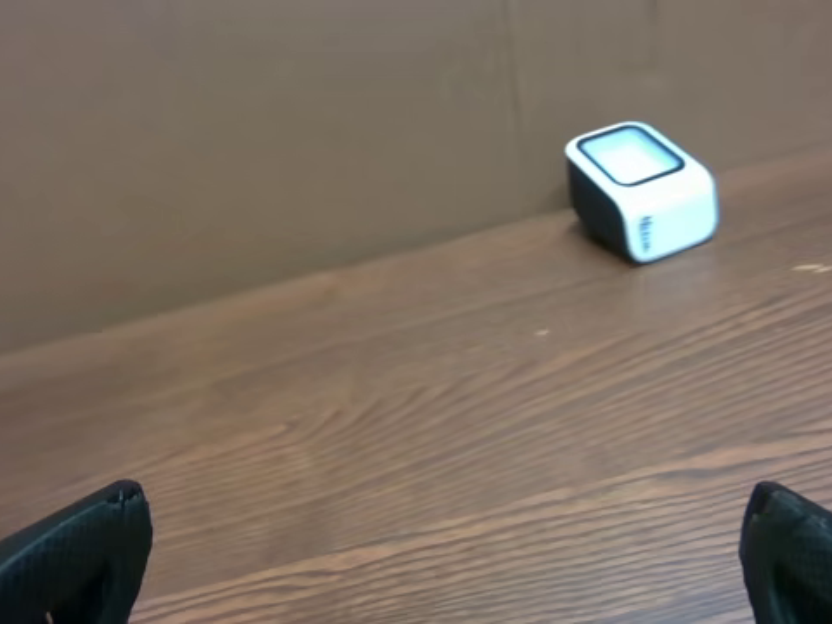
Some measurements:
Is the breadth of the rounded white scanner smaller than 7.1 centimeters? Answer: nope
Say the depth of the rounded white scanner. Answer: about 47.4 centimeters
